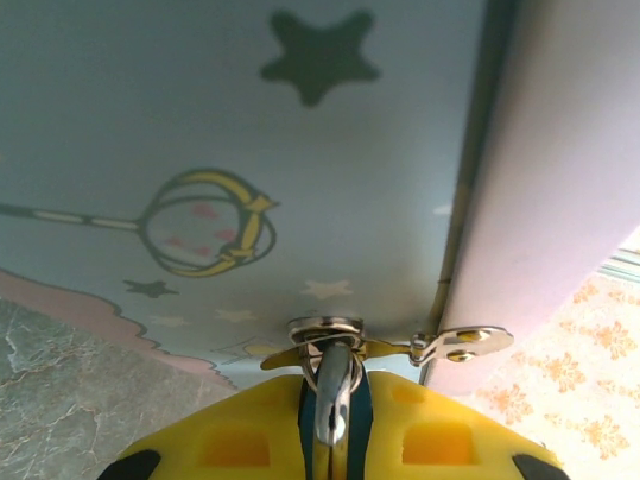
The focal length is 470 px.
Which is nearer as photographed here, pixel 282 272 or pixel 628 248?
pixel 282 272

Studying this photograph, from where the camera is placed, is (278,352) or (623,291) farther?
(623,291)

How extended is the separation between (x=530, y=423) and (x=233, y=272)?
2.334 ft

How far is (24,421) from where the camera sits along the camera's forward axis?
13.4 centimetres

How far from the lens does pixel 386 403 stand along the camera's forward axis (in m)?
0.073

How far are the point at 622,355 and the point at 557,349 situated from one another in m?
0.091

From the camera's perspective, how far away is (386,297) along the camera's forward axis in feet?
0.231

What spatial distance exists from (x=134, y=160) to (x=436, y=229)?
3.5 cm

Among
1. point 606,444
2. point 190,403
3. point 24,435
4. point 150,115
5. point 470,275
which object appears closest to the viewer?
point 150,115

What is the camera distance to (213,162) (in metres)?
0.047

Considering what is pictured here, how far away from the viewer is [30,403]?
134 mm

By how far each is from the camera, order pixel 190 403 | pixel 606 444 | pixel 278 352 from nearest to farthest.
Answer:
pixel 278 352
pixel 190 403
pixel 606 444

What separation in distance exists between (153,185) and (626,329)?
0.817 m

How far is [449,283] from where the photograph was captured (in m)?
0.067

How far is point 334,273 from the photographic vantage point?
6.5 cm

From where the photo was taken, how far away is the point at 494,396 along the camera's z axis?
0.679m

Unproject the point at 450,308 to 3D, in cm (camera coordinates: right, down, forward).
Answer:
(2.0, 1.1, 7.2)

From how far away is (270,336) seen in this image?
8.6cm

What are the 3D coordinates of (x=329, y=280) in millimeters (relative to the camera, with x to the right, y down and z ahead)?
(1, 6, 67)

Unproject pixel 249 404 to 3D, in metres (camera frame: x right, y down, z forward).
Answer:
(-0.011, 0.026, 0.073)

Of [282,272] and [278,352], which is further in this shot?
[278,352]

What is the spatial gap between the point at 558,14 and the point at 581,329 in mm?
789

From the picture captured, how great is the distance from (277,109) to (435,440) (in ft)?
0.177
